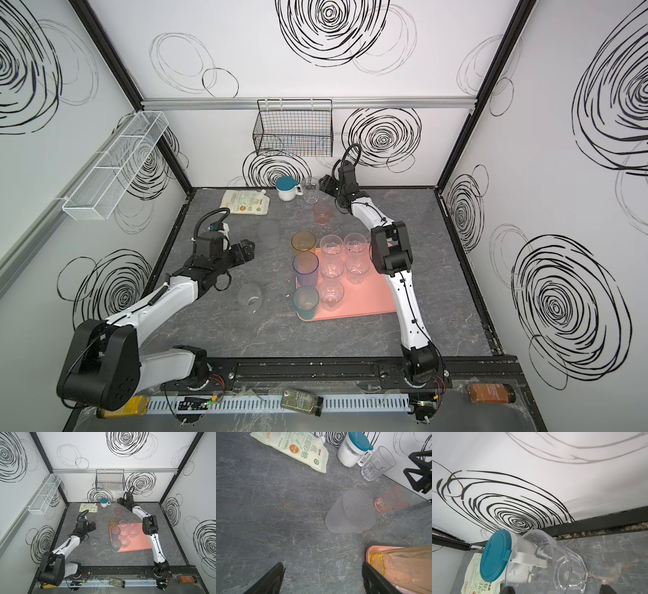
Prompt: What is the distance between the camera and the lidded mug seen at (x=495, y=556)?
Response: 22.4 cm

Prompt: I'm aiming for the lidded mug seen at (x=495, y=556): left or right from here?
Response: left

